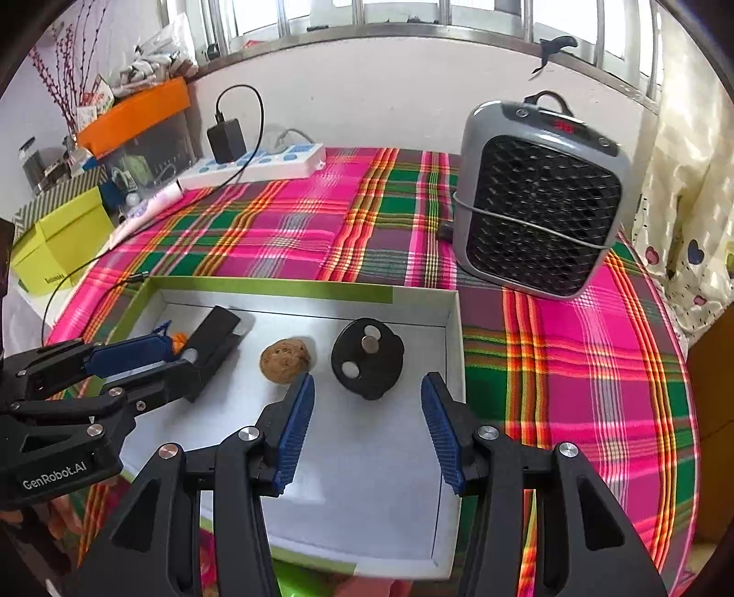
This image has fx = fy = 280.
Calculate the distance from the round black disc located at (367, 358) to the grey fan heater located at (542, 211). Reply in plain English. The grey fan heater located at (542, 211) lies at a distance from the round black disc located at (367, 358) of about 13.5 centimetres.
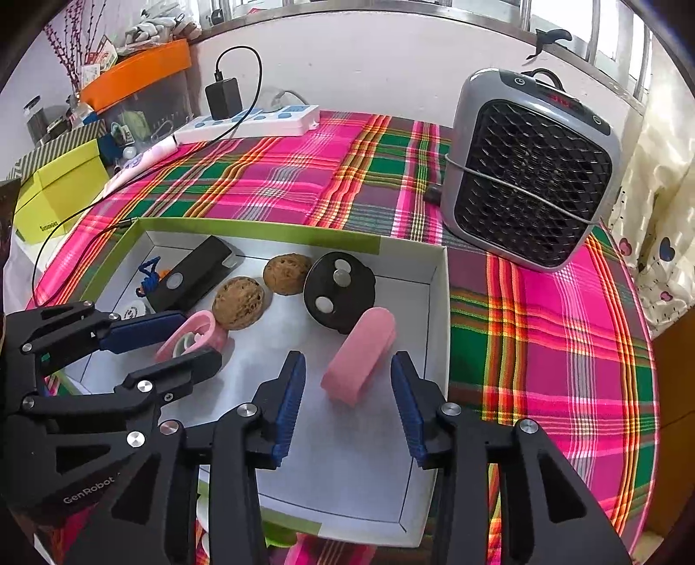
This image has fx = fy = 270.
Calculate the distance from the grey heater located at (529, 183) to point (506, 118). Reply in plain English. Point (506, 118) lies at a distance from the grey heater located at (529, 183) of about 4.2 centimetres.
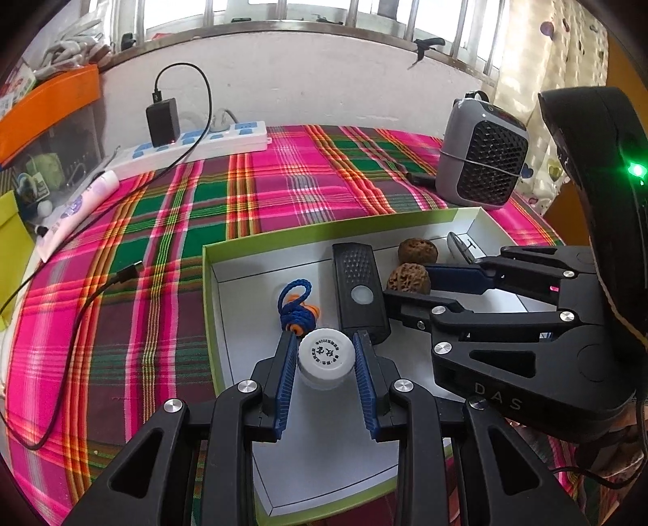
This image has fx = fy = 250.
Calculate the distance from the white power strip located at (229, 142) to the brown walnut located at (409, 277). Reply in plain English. The brown walnut located at (409, 277) lies at a distance from the white power strip located at (229, 142) of about 28.6 centimetres.
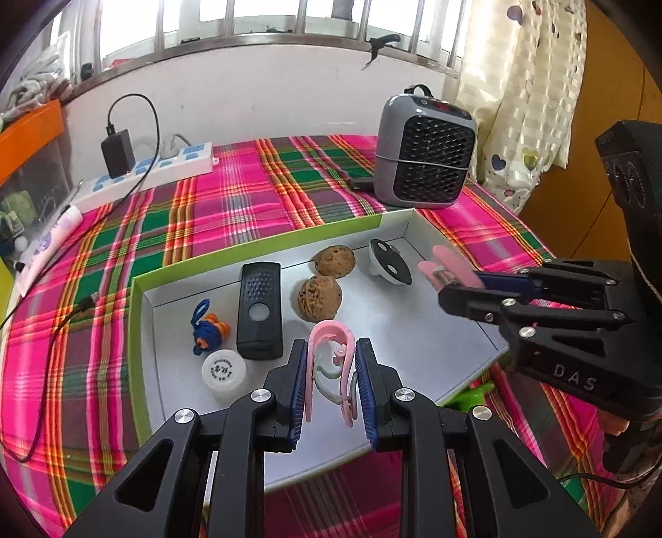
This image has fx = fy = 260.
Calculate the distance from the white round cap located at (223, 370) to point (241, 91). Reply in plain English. Point (241, 91) lies at a distance from the white round cap located at (223, 370) of about 49.8 centimetres.
